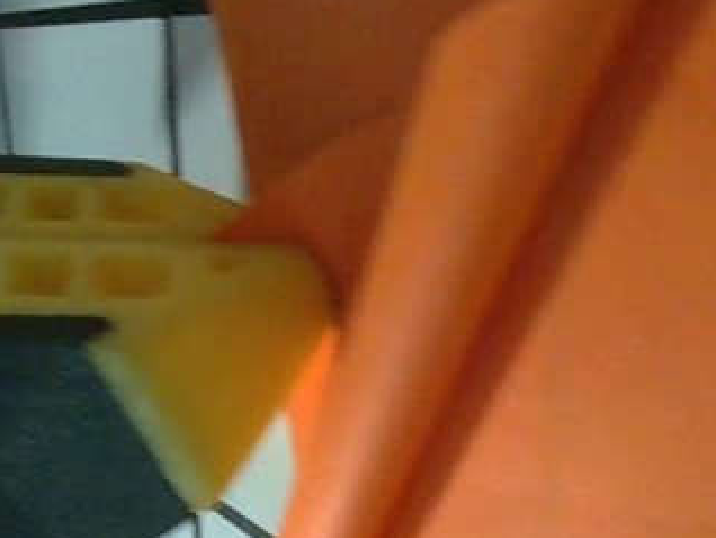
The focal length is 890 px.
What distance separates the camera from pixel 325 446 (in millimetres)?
129

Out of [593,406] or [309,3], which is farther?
[309,3]

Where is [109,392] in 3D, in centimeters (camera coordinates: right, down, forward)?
(-3.2, 1.6, 11.6)

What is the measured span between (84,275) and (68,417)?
0.067 feet

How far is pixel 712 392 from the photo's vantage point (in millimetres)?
92

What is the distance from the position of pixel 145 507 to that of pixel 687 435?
0.077 metres

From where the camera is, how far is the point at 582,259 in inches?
4.10

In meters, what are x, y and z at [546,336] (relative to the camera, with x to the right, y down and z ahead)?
(0.024, 0.008, 0.110)

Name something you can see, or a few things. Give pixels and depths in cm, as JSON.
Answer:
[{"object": "sheet", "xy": [656, 397], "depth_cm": 9.8}]

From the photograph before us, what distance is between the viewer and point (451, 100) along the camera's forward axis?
9.9 cm

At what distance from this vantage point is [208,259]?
132 millimetres

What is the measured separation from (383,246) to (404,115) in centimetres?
2.2

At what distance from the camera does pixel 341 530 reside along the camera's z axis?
0.133 meters

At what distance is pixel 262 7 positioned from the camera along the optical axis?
0.150 m

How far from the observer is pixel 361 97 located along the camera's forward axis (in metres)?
0.133

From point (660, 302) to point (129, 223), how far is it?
8.2 centimetres

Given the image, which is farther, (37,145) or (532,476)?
(37,145)

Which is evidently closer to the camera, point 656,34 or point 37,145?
point 656,34
